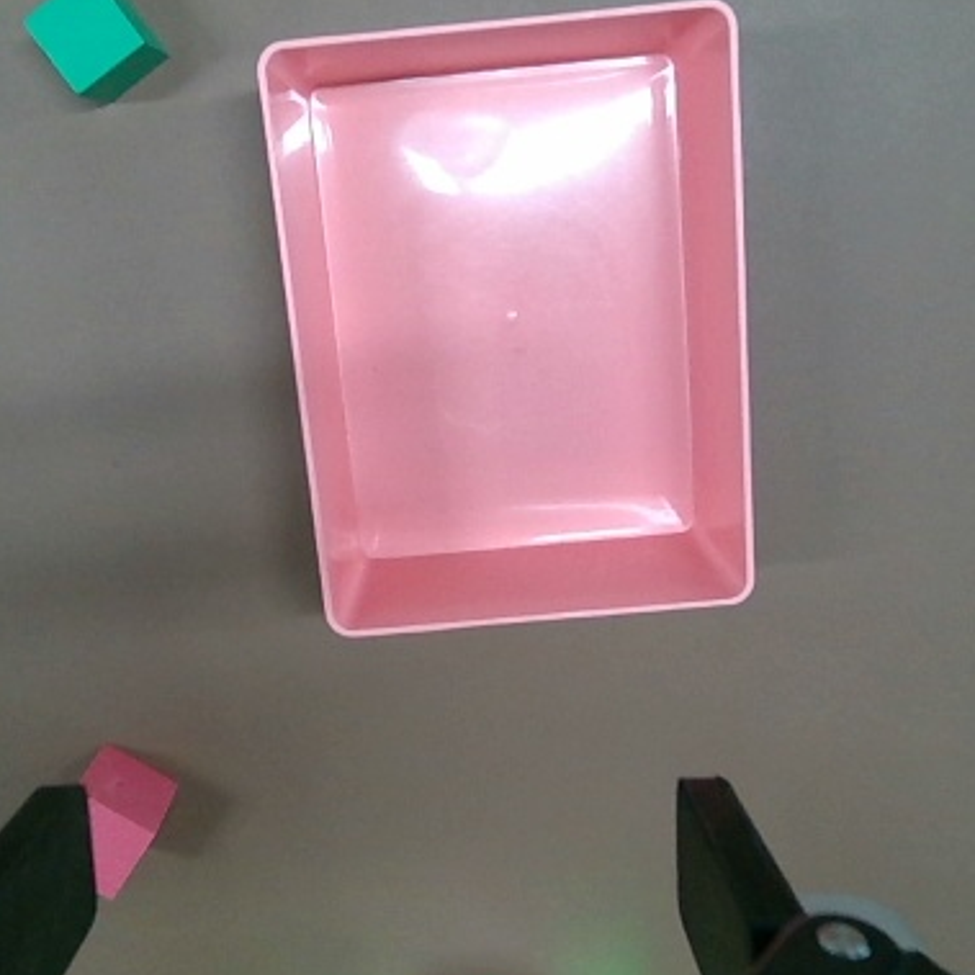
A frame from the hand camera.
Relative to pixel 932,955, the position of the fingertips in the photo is higher.
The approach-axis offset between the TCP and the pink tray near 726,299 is 39 centimeters.
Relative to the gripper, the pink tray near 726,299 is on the right.
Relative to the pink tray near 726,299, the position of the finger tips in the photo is lower.
